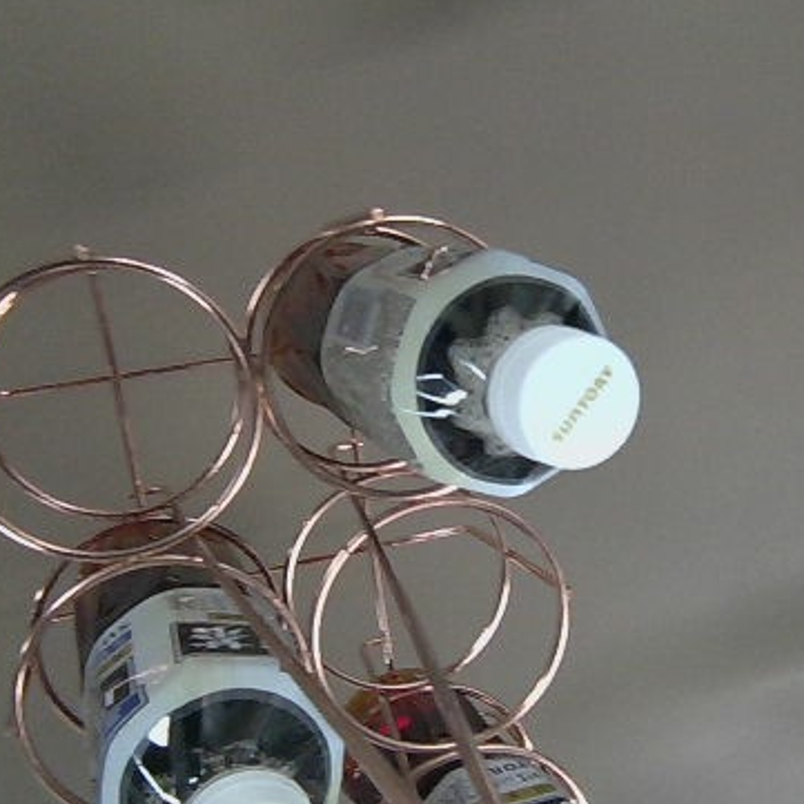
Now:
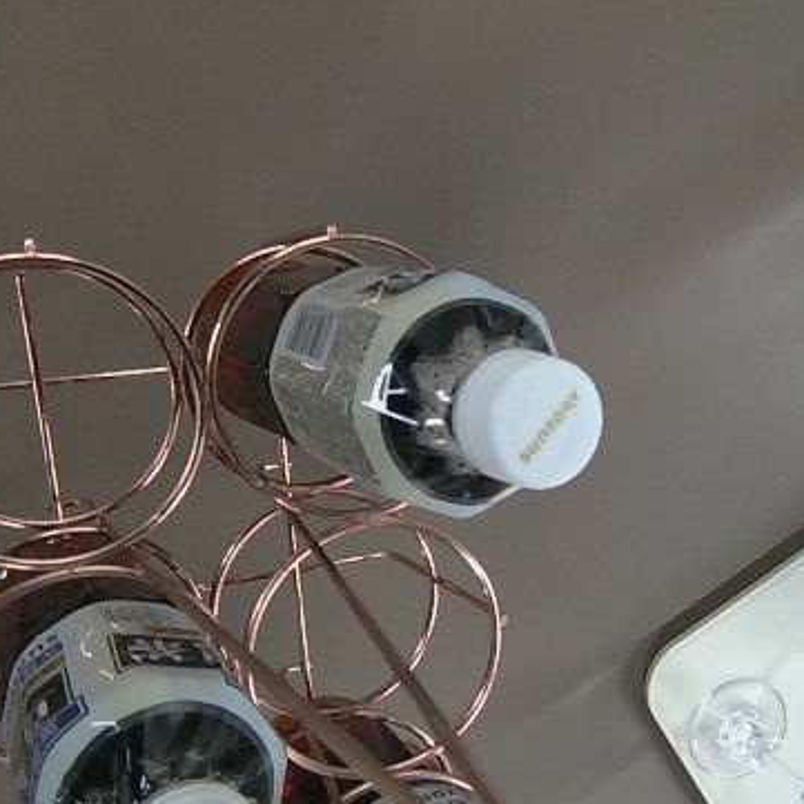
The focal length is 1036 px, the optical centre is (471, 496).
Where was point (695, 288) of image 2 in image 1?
[644, 739]
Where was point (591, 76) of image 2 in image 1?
[596, 536]
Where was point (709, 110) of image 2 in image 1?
[698, 589]
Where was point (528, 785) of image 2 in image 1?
out of view
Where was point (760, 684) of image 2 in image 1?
out of view
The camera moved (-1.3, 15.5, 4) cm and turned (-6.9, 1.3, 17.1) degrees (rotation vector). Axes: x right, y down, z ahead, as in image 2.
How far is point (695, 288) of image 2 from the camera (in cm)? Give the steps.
Match in image 1: (644, 739)
Lens distortion: small
Without the rotation = (644, 739) rotated by (6.9, -1.3, -17.1) degrees = (662, 555)
Shift in y = 555 − 288 = 267 px
Pixels from centre = 555 − 496 = 59 px
Depth = (focal length × move down − pixels from centre × move ahead) / shift = (1036 × 15.5 − 59 × 4) / 267 = (16058 − 236) / 267 = 15822 / 267 = 59.3 cm
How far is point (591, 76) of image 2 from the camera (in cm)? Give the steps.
Match in image 1: (596, 536)
Lens distortion: small
Without the rotation = (596, 536) rotated by (6.9, -1.3, -17.1) degrees = (561, 378)
Shift in y = 378 − 76 = 302 px
Pixels from centre = 378 − 496 = -118 px
Depth = (focal length × move down − pixels from centre × move ahead) / shift = (1036 × 15.5 − (-118) × 4) / 302 = (16058 − (-472)) / 302 = 16530 / 302 = 54.7 cm
